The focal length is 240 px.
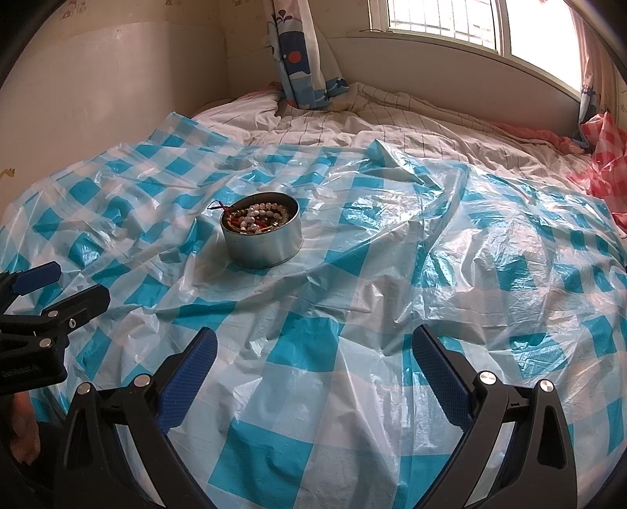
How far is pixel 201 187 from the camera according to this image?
46.1cm

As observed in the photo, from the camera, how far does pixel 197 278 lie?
0.261 m

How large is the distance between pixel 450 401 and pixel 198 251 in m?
0.311

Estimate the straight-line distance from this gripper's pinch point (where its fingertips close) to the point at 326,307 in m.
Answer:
0.091

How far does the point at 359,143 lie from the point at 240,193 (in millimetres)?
353

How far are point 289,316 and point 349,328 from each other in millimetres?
55

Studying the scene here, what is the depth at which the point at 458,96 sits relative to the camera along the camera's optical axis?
0.732m

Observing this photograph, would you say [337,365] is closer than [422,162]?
Yes

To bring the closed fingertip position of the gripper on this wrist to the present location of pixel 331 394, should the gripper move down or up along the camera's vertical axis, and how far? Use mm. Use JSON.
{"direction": "down", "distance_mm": 53}

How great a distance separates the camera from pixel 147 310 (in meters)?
0.213

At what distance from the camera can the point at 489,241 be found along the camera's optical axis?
24.9 cm

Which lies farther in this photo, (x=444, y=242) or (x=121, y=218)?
(x=121, y=218)

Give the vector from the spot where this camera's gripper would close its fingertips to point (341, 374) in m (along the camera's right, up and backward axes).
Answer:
(0.018, -0.044, -0.030)

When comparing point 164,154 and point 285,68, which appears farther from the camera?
point 285,68

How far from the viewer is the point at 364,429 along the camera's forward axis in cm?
12.0

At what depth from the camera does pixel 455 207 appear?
32.3cm

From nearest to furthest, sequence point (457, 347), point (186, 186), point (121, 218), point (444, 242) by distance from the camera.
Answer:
point (457, 347) → point (444, 242) → point (121, 218) → point (186, 186)

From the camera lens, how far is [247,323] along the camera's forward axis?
0.209m

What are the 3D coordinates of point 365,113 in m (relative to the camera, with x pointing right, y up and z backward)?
(0.208, 0.611, -0.839)

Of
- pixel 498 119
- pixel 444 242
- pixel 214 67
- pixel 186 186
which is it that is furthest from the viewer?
pixel 214 67

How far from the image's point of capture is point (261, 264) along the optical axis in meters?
0.274

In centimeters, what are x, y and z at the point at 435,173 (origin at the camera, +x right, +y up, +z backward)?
(25.0, 18.3, -42.8)

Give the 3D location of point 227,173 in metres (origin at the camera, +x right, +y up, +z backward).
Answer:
(-0.199, 0.203, -0.499)

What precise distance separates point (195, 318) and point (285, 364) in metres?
0.104

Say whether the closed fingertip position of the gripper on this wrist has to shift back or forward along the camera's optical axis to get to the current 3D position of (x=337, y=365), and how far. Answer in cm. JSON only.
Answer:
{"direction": "forward", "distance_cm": 3.7}

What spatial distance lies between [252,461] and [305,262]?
0.207 meters

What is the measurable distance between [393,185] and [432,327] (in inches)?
11.31
